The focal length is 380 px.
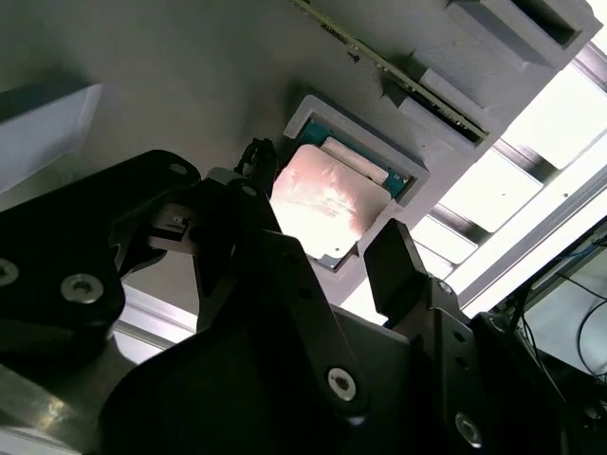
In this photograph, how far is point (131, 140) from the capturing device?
0.154 m

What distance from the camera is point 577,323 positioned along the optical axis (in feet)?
3.838

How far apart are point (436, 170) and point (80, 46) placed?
145 millimetres

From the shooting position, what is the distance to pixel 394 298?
0.132 m

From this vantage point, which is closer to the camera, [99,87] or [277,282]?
[277,282]

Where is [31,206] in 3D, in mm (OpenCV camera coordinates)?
(-54, -4, 75)

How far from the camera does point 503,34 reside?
0.395ft

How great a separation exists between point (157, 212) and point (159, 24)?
0.075m

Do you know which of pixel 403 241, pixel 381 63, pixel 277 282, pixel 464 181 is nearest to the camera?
pixel 277 282

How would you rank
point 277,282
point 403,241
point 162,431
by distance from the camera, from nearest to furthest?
point 162,431, point 277,282, point 403,241

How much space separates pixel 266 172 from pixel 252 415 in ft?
0.291

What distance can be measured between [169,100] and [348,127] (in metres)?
0.070

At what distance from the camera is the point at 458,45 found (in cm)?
13.2

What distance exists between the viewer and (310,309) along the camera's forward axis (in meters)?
0.078

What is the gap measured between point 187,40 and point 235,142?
0.041m

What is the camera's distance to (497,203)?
17.3 cm

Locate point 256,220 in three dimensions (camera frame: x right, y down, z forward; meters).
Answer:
(-0.013, -0.001, 0.105)

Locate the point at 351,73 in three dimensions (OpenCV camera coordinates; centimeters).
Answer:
(1.8, -5.6, 13.8)

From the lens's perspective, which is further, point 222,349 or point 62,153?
point 62,153

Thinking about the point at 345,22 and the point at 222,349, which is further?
the point at 345,22

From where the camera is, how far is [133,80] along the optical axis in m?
0.141

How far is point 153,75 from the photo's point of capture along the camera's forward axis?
14.0 cm
